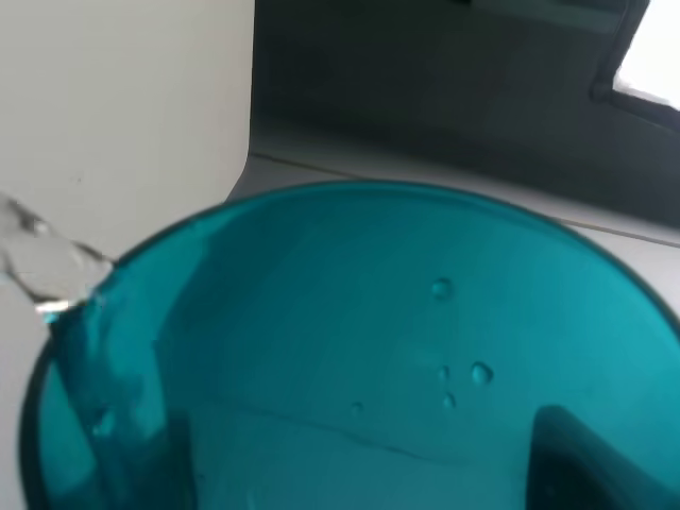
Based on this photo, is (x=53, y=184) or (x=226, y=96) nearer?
(x=53, y=184)

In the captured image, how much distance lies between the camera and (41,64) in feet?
1.01

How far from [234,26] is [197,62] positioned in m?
0.08

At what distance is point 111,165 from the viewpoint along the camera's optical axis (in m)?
0.39

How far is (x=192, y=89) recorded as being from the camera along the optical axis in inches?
19.23

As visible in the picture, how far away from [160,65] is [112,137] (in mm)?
72

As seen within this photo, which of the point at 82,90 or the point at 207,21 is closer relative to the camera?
the point at 82,90

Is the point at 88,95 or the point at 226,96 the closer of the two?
the point at 88,95

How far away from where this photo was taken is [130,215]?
42.9 cm

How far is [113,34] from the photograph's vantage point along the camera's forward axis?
1.198ft

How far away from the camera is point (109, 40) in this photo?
363mm

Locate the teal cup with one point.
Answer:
(351, 340)

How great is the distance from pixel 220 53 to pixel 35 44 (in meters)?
0.24

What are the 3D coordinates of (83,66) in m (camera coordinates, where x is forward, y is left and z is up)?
(0.342, 0.136, 0.100)

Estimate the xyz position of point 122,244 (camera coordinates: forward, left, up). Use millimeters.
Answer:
(427, 144, 8)

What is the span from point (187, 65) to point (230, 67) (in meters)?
0.09

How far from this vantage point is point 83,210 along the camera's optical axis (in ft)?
1.22

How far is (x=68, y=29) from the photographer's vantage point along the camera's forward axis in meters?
0.32
